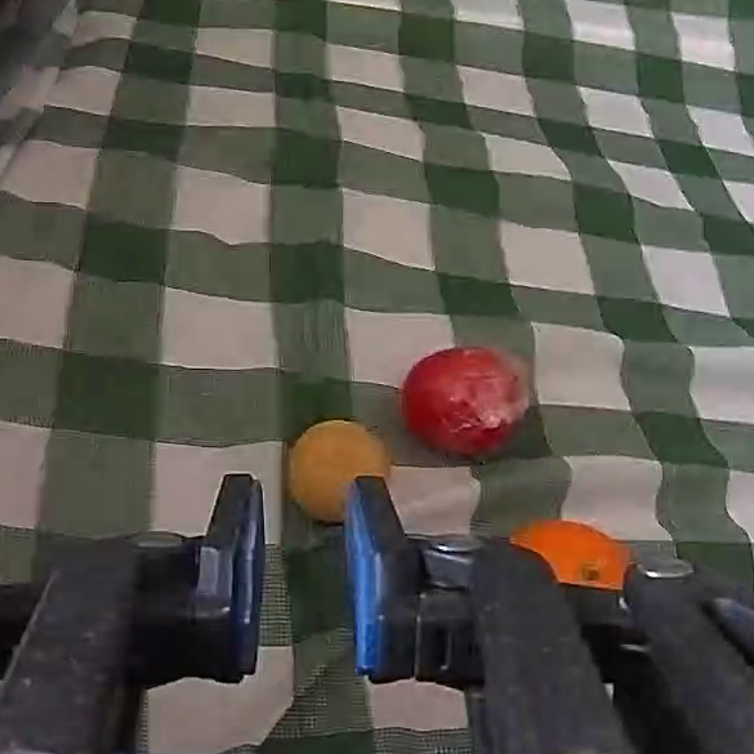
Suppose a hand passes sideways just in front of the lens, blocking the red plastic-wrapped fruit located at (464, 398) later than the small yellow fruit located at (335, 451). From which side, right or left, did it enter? left
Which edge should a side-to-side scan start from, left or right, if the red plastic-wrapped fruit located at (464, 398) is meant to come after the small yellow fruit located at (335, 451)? left
